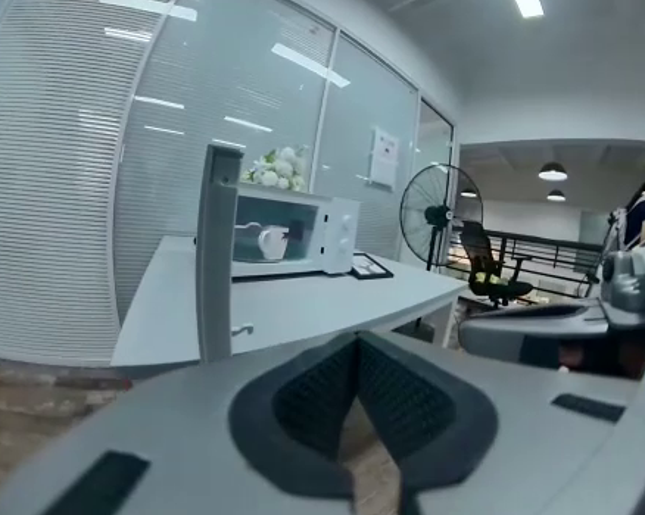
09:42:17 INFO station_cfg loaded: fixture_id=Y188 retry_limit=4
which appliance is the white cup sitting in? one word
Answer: Microwave
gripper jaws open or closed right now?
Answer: Closed, tips together
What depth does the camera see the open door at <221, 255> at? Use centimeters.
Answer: ~20 cm.
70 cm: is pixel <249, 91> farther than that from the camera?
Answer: Yes.
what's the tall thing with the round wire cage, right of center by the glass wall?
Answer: It's a black standing fan.
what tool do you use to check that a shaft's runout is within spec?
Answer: A dial indicator
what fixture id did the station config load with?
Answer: The fixture id is Y188.
